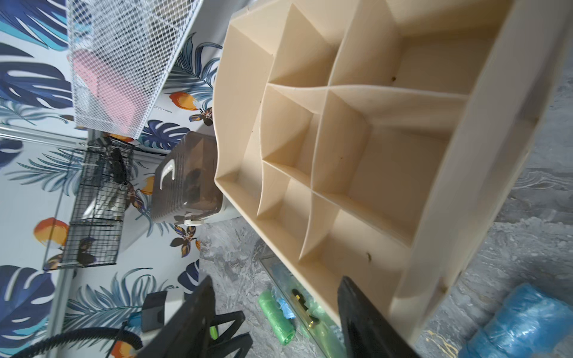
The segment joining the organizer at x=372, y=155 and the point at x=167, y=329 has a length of 12.6 centimetres.
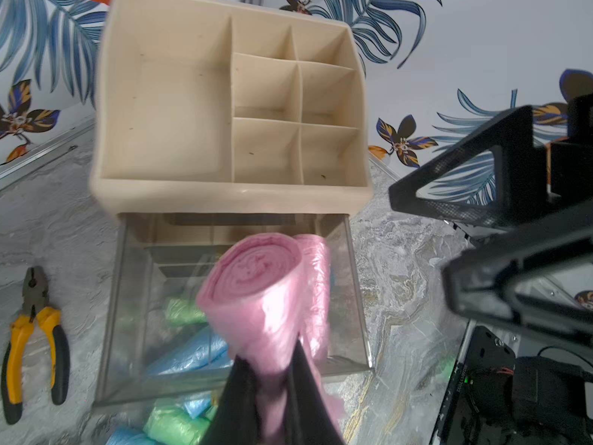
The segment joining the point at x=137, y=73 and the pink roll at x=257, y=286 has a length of 23.2 centimetres.
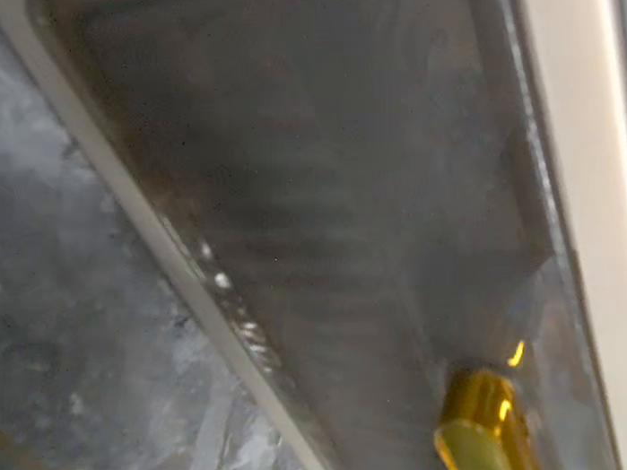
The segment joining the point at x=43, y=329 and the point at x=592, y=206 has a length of 8.5 centimetres.
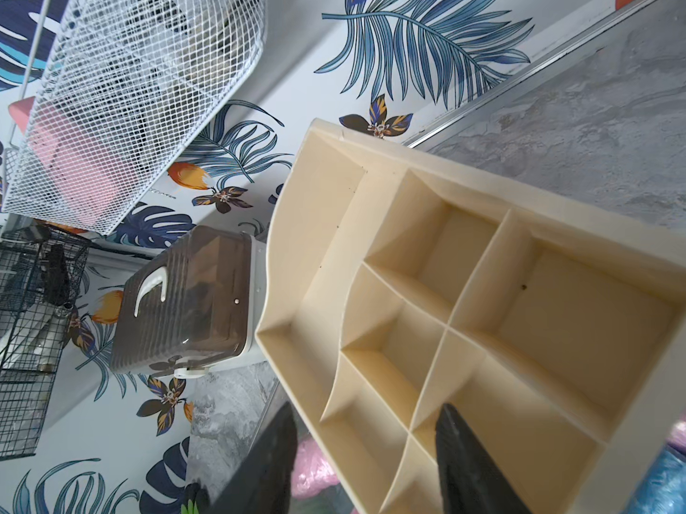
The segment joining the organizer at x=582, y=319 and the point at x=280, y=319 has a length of 20.0 centimetres.
